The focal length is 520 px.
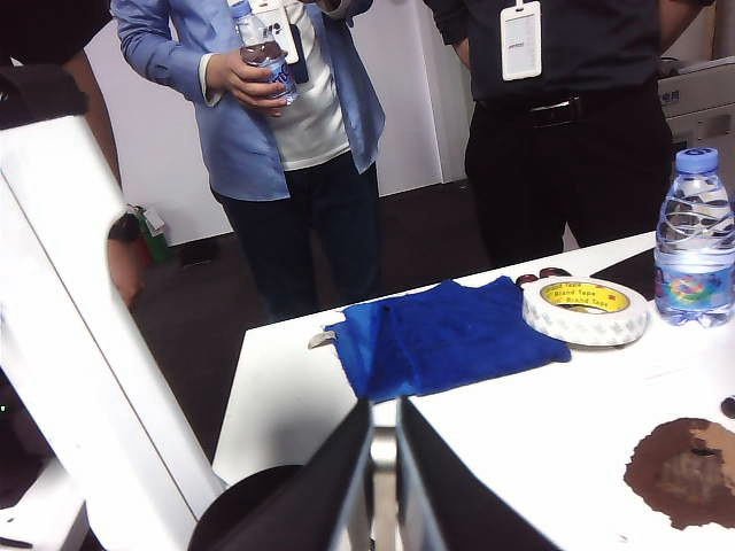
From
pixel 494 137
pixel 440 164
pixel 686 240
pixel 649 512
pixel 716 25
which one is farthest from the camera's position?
pixel 440 164

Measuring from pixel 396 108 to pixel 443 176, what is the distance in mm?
525

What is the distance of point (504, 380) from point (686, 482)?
0.549 ft

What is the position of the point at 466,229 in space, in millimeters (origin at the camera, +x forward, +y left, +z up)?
(2762, -491, 240)

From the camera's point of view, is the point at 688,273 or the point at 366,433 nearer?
the point at 366,433

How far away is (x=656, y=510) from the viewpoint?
342 mm

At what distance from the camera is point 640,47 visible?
0.875 metres

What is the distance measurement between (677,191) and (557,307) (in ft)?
0.500

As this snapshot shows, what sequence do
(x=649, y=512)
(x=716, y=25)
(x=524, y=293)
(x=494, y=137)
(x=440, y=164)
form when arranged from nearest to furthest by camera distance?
(x=649, y=512) → (x=524, y=293) → (x=494, y=137) → (x=716, y=25) → (x=440, y=164)

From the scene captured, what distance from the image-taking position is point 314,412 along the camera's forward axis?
51.3cm

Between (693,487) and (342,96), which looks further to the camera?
(342,96)

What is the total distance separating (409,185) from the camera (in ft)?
11.623

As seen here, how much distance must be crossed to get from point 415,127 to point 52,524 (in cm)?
318.2

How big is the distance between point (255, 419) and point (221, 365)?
172.0 cm

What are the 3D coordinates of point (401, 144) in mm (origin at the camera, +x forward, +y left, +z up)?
(3421, -178, 854)

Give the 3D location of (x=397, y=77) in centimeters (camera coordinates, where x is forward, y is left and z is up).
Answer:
(323.2, -14.7, 121.6)

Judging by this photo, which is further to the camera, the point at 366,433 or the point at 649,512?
the point at 649,512

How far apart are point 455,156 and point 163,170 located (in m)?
1.931

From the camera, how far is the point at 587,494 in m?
0.362

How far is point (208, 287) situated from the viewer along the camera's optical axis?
298.8 centimetres

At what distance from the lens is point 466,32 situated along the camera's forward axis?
37.77 inches

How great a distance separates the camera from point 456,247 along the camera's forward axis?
256.5 cm

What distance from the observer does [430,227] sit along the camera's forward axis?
9.498ft
